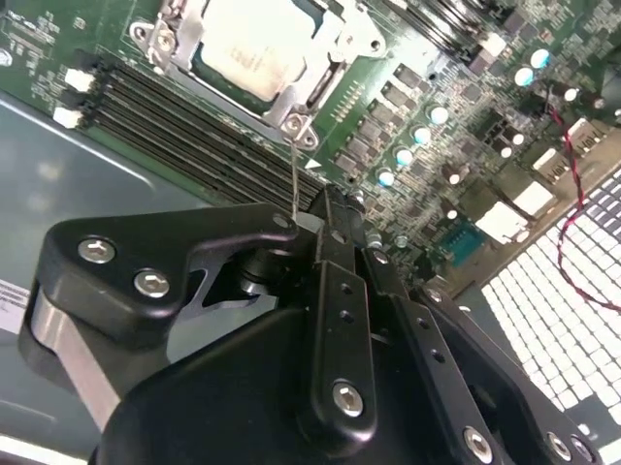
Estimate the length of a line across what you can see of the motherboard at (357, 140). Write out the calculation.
Real size ≈ 25.6 cm
Edge pixels: (96, 140), (602, 140)
Apparent size = 602 - 96 = 506 px
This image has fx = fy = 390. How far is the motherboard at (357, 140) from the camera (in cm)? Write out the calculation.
Depth = focal length · real size / apparent size = 390 · 25.6 / 506 = 19.7 cm
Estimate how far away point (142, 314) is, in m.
0.064
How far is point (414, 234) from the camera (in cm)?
23.4
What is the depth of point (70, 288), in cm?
6.5
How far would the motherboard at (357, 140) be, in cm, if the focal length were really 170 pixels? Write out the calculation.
Depth = focal length · real size / apparent size = 170 · 25.6 / 506 = 8.6 cm
